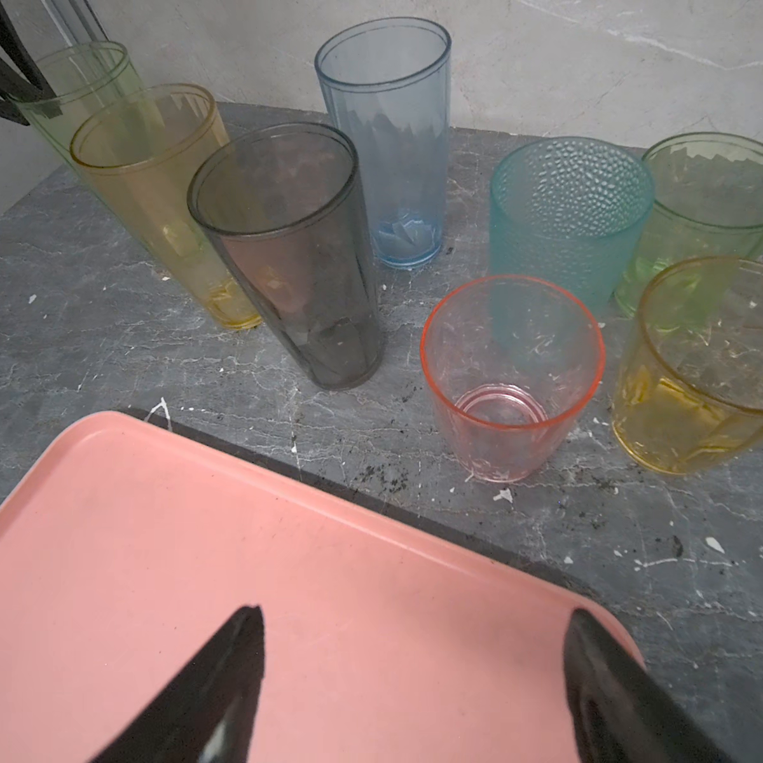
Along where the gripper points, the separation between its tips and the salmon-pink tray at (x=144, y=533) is 14 cm.
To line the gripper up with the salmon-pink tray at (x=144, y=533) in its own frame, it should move 16 cm to the left and 11 cm down.
